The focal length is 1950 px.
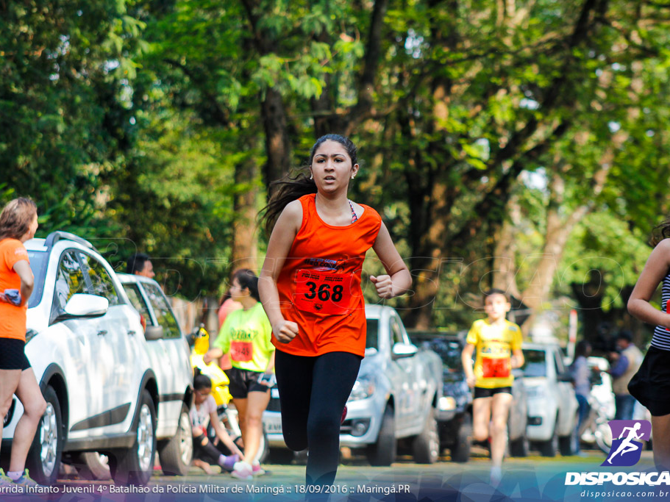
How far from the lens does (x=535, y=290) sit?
46543 mm

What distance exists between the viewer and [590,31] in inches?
1351

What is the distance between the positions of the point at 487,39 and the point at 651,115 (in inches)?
296

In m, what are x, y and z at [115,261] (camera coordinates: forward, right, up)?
(23.57, -2.67, -0.12)

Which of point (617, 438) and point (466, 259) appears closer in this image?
point (617, 438)

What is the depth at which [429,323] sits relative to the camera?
39.1 metres

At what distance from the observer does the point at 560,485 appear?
397 inches

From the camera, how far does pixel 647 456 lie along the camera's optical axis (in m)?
30.6

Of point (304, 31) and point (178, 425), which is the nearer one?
point (178, 425)

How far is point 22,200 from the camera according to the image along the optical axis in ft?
38.5

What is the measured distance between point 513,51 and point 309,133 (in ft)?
18.4

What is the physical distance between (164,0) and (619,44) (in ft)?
31.4

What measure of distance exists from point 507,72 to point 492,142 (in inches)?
125

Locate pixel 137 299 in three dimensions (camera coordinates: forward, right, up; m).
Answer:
(18.59, -1.88, -0.46)

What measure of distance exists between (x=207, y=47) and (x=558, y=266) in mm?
20150

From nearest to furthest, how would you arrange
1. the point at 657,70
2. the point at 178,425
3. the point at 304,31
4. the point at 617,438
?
the point at 617,438 → the point at 178,425 → the point at 304,31 → the point at 657,70

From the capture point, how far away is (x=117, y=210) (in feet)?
157

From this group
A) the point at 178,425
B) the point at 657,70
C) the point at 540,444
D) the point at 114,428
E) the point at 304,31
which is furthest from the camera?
the point at 657,70

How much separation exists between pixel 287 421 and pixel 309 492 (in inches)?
25.5

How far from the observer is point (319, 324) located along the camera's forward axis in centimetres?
973

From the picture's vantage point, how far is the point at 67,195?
26616mm

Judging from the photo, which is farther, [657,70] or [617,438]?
[657,70]

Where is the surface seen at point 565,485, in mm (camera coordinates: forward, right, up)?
(10065, 1195, -1214)
